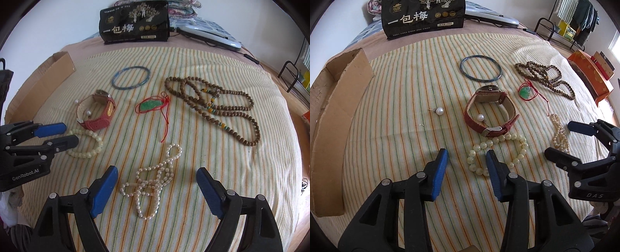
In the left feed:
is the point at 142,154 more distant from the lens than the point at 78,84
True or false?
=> False
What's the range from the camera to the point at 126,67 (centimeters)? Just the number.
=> 20.9
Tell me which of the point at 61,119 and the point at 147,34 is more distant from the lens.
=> point at 147,34
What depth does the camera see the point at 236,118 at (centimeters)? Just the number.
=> 14.4
